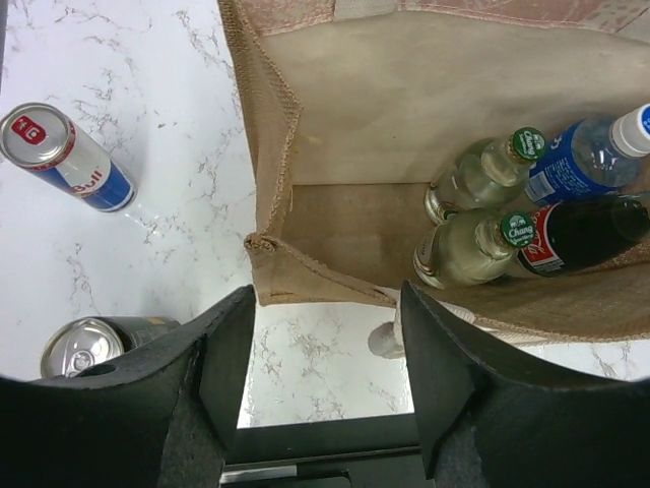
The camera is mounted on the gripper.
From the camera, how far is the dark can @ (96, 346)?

26.0 cm

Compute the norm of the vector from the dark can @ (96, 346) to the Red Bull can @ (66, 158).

15.0 cm

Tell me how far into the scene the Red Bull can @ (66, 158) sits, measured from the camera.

30.5 cm

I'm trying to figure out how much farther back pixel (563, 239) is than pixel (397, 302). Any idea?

12.1 cm

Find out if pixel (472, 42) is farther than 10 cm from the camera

yes

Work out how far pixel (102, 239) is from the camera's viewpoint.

41.6 cm

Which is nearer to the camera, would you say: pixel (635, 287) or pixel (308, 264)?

pixel (308, 264)

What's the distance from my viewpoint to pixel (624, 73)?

27.0 cm

